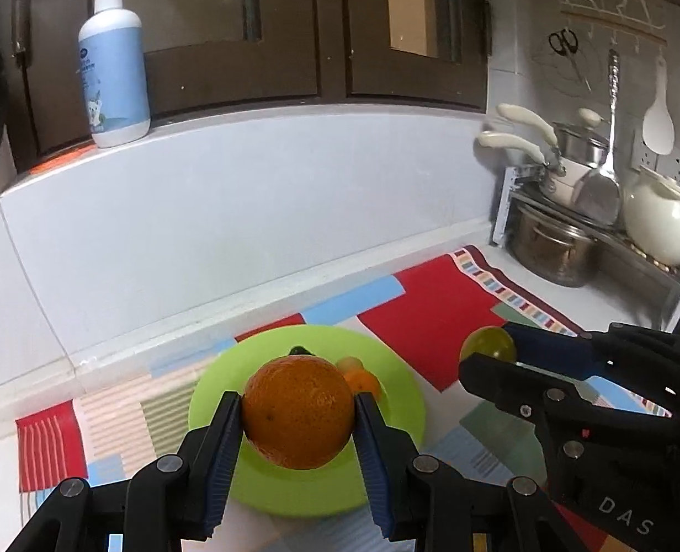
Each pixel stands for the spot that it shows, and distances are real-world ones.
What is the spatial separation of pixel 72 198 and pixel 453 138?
495mm

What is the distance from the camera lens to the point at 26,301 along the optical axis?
216mm

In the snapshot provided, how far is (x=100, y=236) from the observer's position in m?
0.25

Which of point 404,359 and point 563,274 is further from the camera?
point 563,274

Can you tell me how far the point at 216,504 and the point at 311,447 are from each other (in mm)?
38

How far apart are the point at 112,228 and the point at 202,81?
18.5cm

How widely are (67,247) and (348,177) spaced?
1.021ft

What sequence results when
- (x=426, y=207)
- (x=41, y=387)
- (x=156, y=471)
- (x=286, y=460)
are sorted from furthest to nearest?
(x=426, y=207) → (x=41, y=387) → (x=286, y=460) → (x=156, y=471)

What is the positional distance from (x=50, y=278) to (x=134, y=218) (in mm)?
102

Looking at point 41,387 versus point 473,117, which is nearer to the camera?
point 41,387

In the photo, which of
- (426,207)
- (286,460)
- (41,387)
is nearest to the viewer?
(286,460)

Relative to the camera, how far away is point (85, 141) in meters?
0.24

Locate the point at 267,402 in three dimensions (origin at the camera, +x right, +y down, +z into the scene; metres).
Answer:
(-0.022, 0.040, 0.100)

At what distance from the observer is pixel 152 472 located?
62 millimetres

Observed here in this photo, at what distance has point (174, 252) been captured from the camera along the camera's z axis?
0.996 ft

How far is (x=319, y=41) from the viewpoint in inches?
13.96

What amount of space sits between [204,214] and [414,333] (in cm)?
27.6

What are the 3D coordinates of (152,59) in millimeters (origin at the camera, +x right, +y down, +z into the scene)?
(-180, -233, 258)

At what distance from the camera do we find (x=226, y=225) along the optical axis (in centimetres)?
32.6

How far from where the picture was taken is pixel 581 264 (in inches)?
19.57

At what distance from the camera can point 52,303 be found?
23.7cm

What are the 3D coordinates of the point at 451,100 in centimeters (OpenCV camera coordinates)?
(20.6, -31.7, 52.8)

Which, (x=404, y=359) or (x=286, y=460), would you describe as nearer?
(x=286, y=460)
